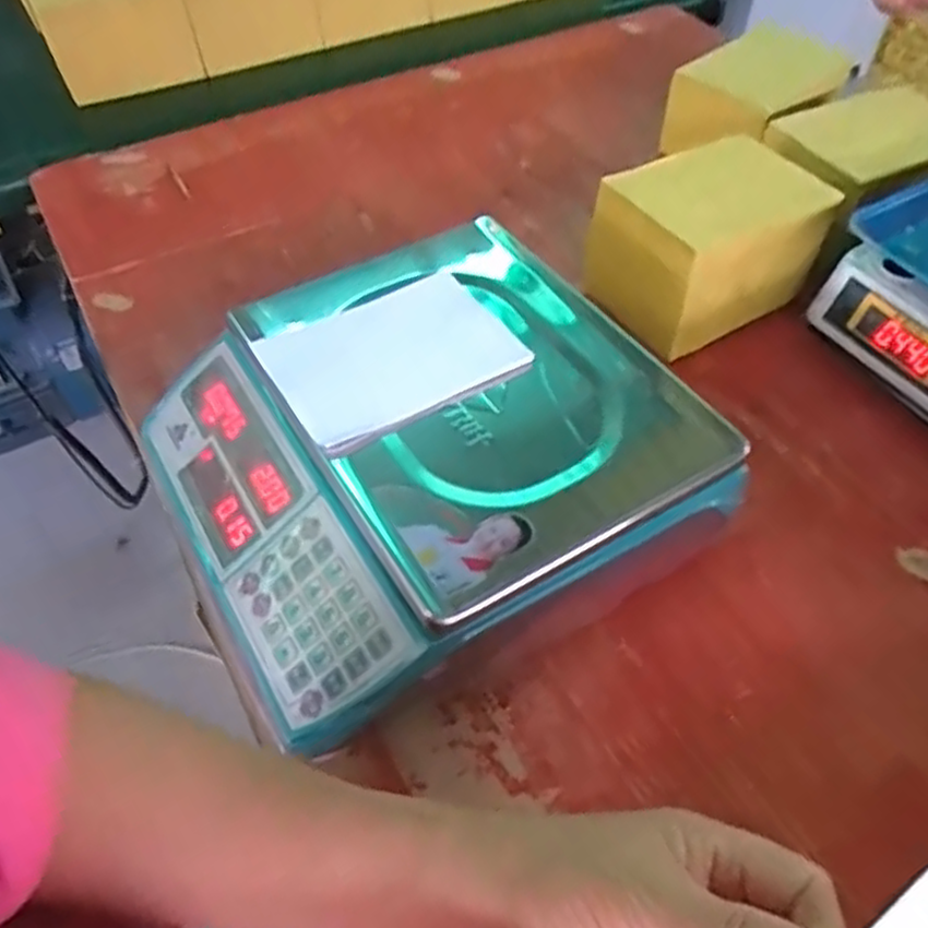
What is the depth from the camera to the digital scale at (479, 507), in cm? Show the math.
Edges: (236, 691), (740, 433)
Real span parallel to the image plane ≈ 38.1 cm
Span in pixels = √((740 - 236)² + (691 - 433)²) = 566 px
Focal length ≈ 780 px
Distance = focal length · real span / span in pixels = 780 · 38.1 / 566 = 52.5 cm
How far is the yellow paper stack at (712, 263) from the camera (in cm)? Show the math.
Edges: (585, 237), (826, 237)
Real span parallel to the image plane ≈ 20.8 cm
Span in pixels = 826 - 585 = 241 px
Distance = focal length · real span / span in pixels = 780 · 20.8 / 241 = 67.3 cm
